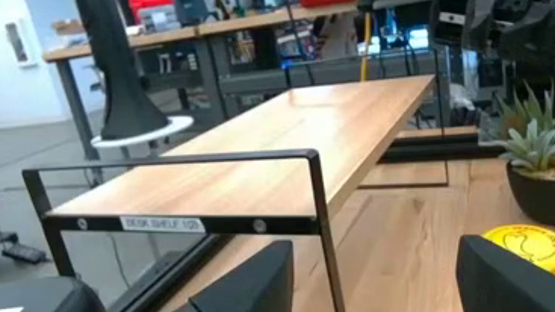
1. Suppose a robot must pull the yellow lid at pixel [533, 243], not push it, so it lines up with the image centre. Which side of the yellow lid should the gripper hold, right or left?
Left
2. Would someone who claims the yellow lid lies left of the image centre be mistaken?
Yes
